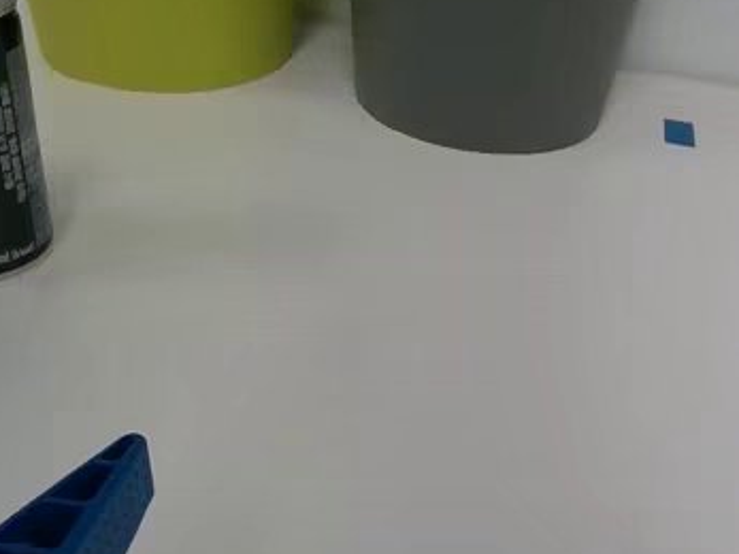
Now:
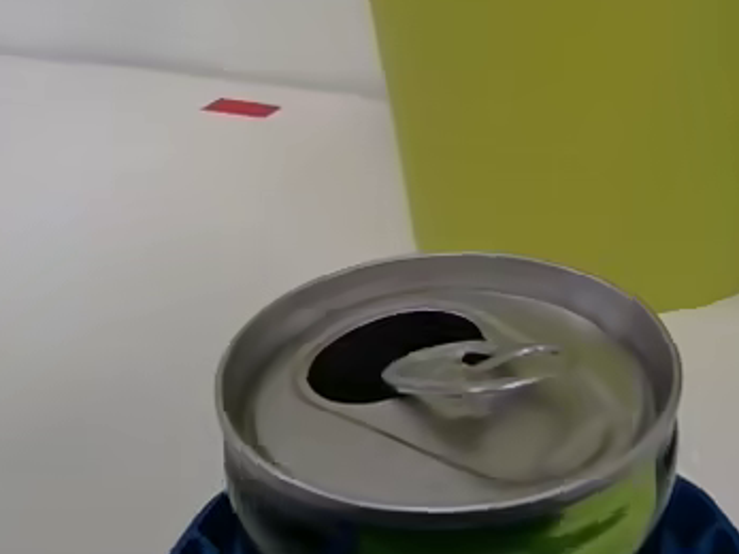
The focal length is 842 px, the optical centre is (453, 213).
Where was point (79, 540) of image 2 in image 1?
out of view
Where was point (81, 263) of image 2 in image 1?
out of view
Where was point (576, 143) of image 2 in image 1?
out of view
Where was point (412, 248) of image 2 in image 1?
[40, 58]
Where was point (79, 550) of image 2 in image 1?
out of view
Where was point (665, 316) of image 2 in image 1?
[188, 92]
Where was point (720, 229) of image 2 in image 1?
[215, 40]
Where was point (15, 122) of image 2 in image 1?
out of view
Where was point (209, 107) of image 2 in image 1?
out of view
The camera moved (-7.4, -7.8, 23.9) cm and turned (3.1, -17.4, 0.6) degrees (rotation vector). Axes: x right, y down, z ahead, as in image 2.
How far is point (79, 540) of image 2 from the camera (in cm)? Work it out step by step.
Same point in image 1: out of view, so can't triangulate
Depth by eye ≈ 21.1 cm
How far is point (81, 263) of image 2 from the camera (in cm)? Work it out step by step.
Same point in image 1: out of view, so can't triangulate
Depth by eye ≈ 33.7 cm
